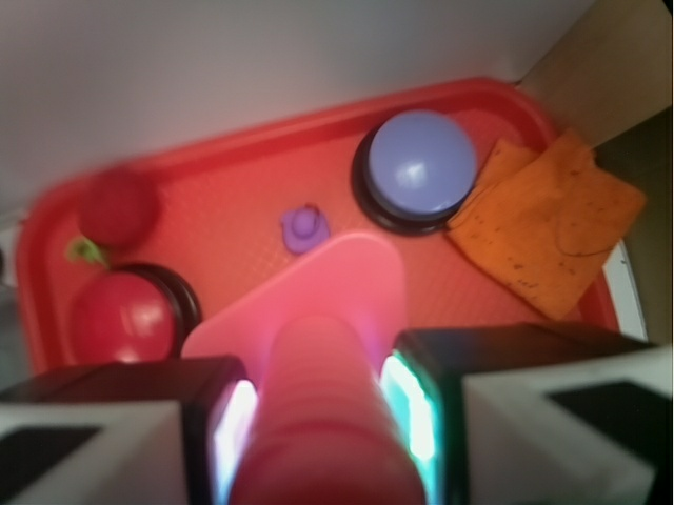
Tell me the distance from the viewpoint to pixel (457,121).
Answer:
26.6 cm
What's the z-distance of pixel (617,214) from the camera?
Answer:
23.1 cm
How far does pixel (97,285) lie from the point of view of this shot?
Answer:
21.7 cm
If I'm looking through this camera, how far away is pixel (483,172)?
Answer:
24.5 cm
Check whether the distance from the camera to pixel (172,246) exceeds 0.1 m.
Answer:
yes
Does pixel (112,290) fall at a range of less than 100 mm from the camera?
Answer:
no
